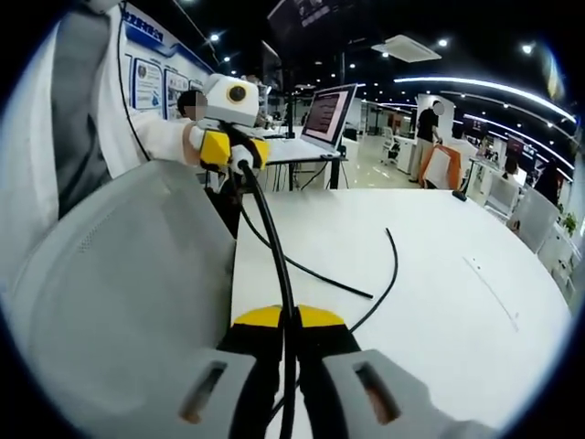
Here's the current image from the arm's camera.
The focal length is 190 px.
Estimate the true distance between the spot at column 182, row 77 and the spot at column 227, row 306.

About 337.3 cm.

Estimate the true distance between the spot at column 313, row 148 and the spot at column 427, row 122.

About 284.7 cm.

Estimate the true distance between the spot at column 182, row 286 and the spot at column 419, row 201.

About 81.2 cm.

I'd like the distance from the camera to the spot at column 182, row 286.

24.3 cm, roughly.

